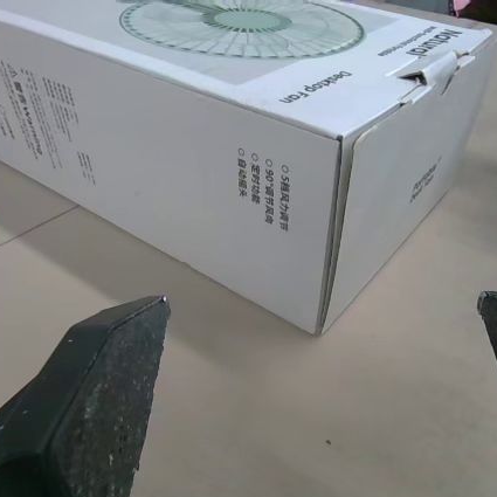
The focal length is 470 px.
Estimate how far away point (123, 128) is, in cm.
18.5
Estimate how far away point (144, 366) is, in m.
0.09
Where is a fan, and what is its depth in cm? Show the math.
Pixel: (283, 29)
Edge pixels: (125, 29), (363, 29)
Apparent span = 363 - 125 = 238 px
Physical span ≈ 10.9 cm
Depth = focal length × physical span / apparent span = 470 × 10.9 / 238 = 21.5 cm
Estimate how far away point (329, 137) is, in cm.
13.2
